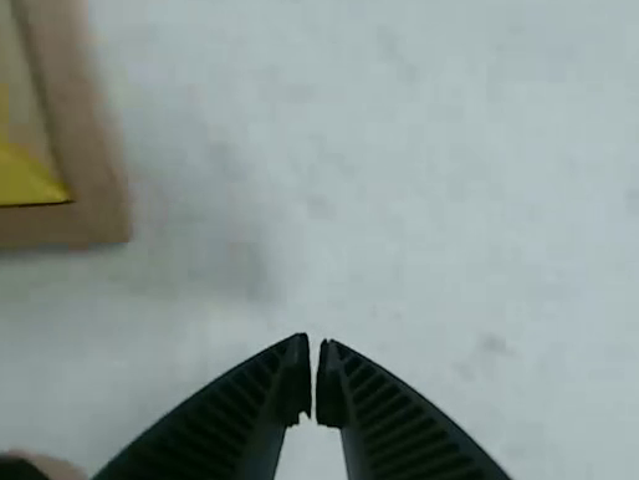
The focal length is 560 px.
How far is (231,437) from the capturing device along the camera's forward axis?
0.309 feet

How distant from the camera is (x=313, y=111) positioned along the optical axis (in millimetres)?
154

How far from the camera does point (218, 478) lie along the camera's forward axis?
8.5 centimetres

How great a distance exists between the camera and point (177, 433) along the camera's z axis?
9.4 cm
